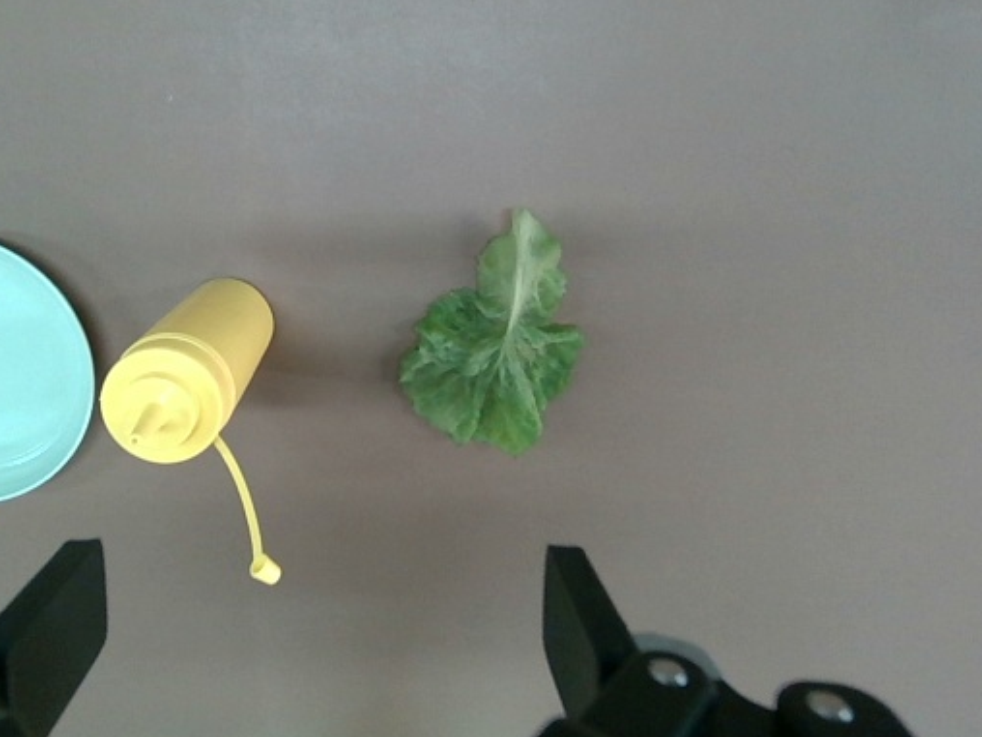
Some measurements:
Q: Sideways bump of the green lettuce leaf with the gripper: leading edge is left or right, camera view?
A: right
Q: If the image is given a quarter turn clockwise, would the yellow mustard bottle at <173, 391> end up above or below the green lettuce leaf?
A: above
